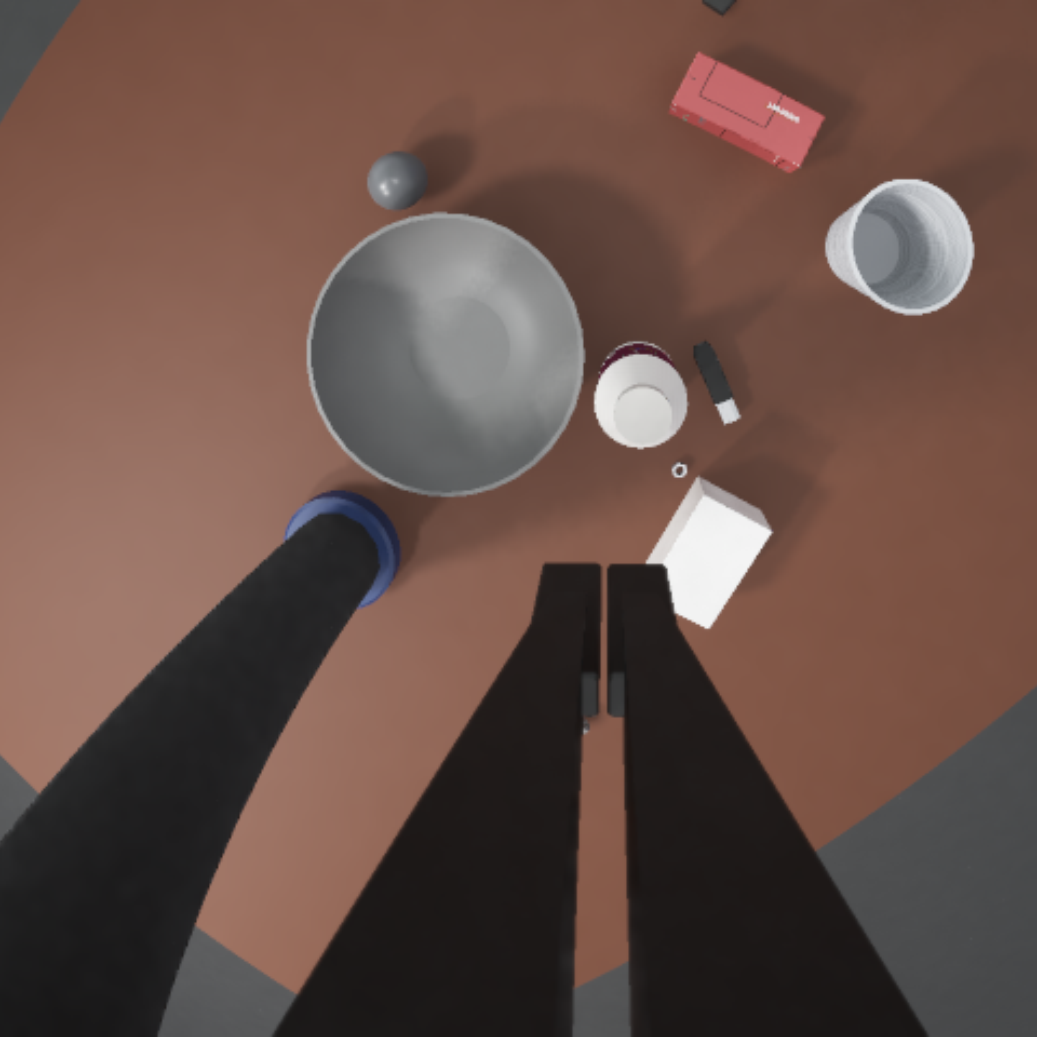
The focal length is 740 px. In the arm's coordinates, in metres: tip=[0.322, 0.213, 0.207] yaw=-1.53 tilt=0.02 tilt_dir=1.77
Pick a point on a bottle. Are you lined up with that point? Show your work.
Bottle: pixel (640, 396)
Where the gripper would land: (616, 372)
Gap right in the image ≈ 0.013 m
Gap up in the image ≈ -0.008 m
Image right, in the arm's axes = (cos(yaw), sin(yaw)) = (cos(-1.53), sin(-1.53)) = (0.041, -0.999)
Image up, in the arm's axes = (-sin(yaw), cos(yaw)) = (0.999, 0.041)
Move = gap right × image right + gap up × image up = 0.013 × (0.041, -0.999) + (-0.008) × (0.999, 0.041) = (-0.007, -0.013) m
New position = tip + move = (0.322, 0.213) + (-0.007, -0.013) = (0.315, 0.200) m
Length of the move = √((-0.007)² + (-0.013)²) = 0.015 m
Lined up (within 0.02 m)? 0.015 < 0.02, so yes
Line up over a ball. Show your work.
Ball: pixel (398, 180)
Where the gripper would land: (616, 372)
Gap right in the image ≈ -0.138 m
Gap up in the image ≈ 0.115 m
Image right, in the arm's axes = (cos(yaw), sin(yaw)) = (cos(-1.53), sin(-1.53)) = (0.041, -0.999)
Image up, in the arm's axes = (-sin(yaw), cos(yaw)) = (0.999, 0.041)
Move = gap right × image right + gap up × image up = -0.138 × (0.041, -0.999) + 0.115 × (0.999, 0.041) = (0.109, 0.143) m
New position = tip + move = (0.322, 0.213) + (0.109, 0.143) = (0.431, 0.356) m
Length of the move = √(0.109² + 0.143²) = 0.180 m
Lined up to begin with (within 0.02 m)? 0.180 ≥ 0.02, so no
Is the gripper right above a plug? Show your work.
Plug: pixel (716, 381)
Where the gripper would land: (616, 372)
Gap right in the image ≈ 0.066 m
Gap up in the image ≈ -0.016 m
Image right, in the arm's axes = (cos(yaw), sin(yaw)) = (cos(-1.53), sin(-1.53)) = (0.041, -0.999)
Image up, in the arm's axes = (-sin(yaw), cos(yaw)) = (0.999, 0.041)
Move = gap right × image right + gap up × image up = 0.066 × (0.041, -0.999) + (-0.016) × (0.999, 0.041) = (-0.013, -0.067) m
New position = tip + move = (0.322, 0.213) + (-0.013, -0.067) = (0.309, 0.146) m
Length of the move = √((-0.013)² + (-0.067)²) = 0.068 m
Lined up (within 0.02 m)? 0.068 ≥ 0.02, so no
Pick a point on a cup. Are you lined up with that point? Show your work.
Cup: pixel (904, 247)
Where the gripper would land: (616, 372)
Gap right in the image ≈ 0.192 m
Gap up in the image ≈ 0.084 m
Image right, in the arm's axes = (cos(yaw), sin(yaw)) = (cos(-1.53), sin(-1.53)) = (0.041, -0.999)
Image up, in the arm's axes = (-sin(yaw), cos(yaw)) = (0.999, 0.041)
Move = gap right × image right + gap up × image up = 0.192 × (0.041, -0.999) + 0.084 × (0.999, 0.041) = (0.092, -0.188) m
New position = tip + move = (0.322, 0.213) + (0.092, -0.188) = (0.414, 0.025) m
Length of the move = √(0.092² + (-0.188)²) = 0.209 m
Lined up (within 0.02 m)? 0.209 ≥ 0.02, so no
